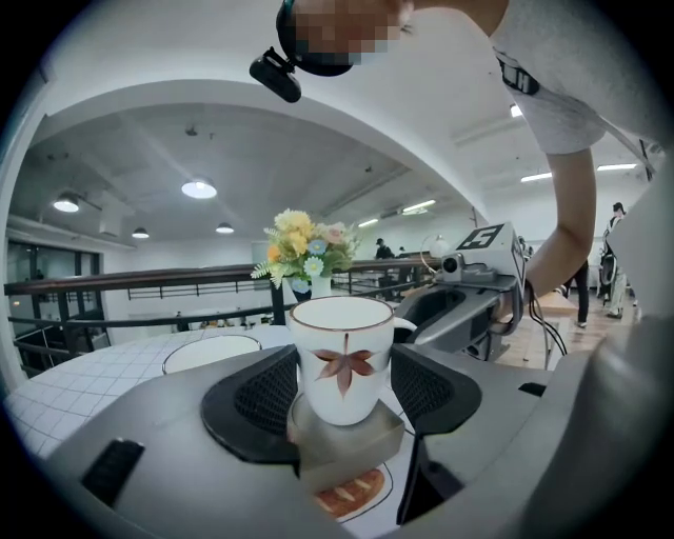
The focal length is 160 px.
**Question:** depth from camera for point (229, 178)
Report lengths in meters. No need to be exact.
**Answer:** 2.80 meters

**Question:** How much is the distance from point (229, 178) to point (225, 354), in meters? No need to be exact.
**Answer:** 4.14 meters

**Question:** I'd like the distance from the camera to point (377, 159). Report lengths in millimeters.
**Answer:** 2859 millimeters

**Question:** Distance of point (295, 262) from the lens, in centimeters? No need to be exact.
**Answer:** 33 centimeters

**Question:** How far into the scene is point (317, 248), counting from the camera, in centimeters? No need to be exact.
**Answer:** 32 centimeters

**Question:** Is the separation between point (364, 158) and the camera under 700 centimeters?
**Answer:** yes

